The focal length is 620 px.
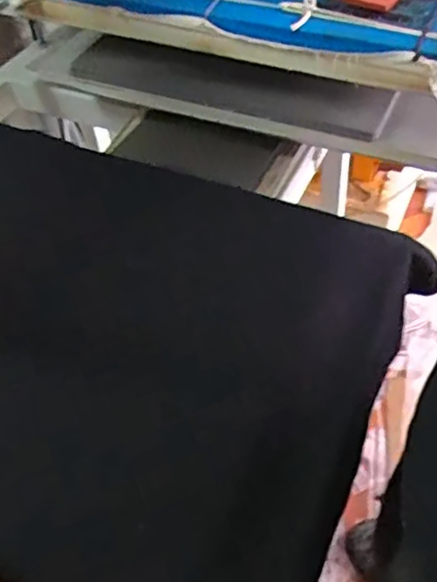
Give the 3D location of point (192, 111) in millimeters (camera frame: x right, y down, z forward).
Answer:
(-35, -237, 802)

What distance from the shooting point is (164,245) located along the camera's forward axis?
0.679 metres

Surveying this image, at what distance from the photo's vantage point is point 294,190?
89.7cm

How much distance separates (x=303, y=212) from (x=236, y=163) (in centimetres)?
21.8

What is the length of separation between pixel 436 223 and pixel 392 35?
124.4cm

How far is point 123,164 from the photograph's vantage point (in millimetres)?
710

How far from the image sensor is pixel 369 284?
23.74 inches

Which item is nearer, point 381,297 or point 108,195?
point 381,297

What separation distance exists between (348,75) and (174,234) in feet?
0.837

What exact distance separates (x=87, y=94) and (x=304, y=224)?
0.450m

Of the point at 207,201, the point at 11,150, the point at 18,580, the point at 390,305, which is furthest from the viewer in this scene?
the point at 11,150

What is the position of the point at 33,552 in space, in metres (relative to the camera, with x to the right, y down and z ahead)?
(-0.135, 0.190, 0.488)

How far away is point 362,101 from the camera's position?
725mm

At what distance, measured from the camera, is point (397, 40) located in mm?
630

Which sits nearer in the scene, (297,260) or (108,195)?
(297,260)

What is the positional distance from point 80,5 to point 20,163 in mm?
210

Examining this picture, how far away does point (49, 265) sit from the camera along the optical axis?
0.691 m

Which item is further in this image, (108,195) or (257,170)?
(257,170)

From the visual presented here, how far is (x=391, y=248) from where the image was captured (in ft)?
2.025

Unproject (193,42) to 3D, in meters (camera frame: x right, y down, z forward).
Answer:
(-0.030, -0.297, 0.716)

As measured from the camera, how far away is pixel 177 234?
0.678 metres

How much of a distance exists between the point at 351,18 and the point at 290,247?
0.903 ft

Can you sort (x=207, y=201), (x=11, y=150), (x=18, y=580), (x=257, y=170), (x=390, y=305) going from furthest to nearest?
1. (x=257, y=170)
2. (x=11, y=150)
3. (x=207, y=201)
4. (x=390, y=305)
5. (x=18, y=580)
